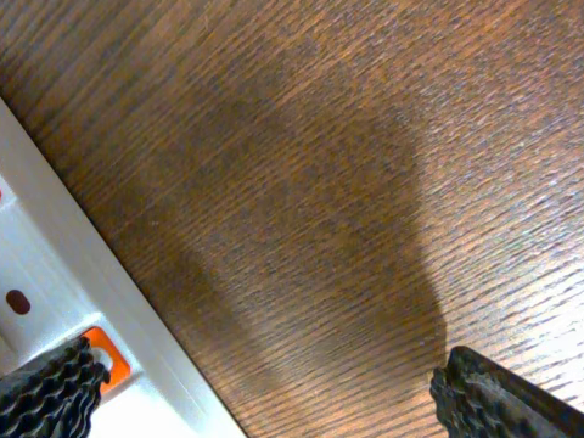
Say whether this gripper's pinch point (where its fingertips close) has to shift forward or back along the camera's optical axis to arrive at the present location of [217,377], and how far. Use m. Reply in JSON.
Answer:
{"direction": "forward", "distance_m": 0.022}

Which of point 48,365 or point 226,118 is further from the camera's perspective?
point 226,118

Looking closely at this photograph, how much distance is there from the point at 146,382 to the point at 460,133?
0.318 feet

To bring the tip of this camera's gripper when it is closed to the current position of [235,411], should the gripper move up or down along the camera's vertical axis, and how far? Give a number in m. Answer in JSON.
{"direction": "down", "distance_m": 0.024}

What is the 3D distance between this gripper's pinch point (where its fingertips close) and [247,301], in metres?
0.020

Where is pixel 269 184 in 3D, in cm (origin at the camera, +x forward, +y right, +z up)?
(10.1, -0.6, 0.9)

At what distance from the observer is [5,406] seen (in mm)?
62

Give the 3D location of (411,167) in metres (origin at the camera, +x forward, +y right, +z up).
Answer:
(0.094, 0.028, 0.012)

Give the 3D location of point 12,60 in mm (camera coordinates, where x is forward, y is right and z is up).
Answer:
(105, -77, 44)

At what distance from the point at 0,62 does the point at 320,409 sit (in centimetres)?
13.3

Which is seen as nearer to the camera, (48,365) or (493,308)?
(48,365)

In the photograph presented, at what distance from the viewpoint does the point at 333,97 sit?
0.093 meters

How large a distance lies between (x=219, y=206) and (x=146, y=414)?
2.22 inches

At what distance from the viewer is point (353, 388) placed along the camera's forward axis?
0.361 feet

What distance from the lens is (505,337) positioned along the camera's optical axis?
9.9 cm

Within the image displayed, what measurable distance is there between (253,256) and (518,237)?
2.52 inches

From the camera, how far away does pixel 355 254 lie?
3.99 inches

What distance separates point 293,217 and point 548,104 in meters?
0.061

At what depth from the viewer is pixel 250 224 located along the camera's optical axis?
10.4 centimetres

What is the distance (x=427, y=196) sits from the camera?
0.095 meters

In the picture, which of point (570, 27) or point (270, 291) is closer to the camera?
point (570, 27)

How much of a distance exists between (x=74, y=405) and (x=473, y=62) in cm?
11.3

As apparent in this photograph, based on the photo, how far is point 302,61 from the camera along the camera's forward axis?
3.63 inches

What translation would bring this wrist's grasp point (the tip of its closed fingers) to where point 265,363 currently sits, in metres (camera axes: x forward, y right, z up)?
(0.018, -0.003, -0.007)

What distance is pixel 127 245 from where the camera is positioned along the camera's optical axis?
0.367 feet
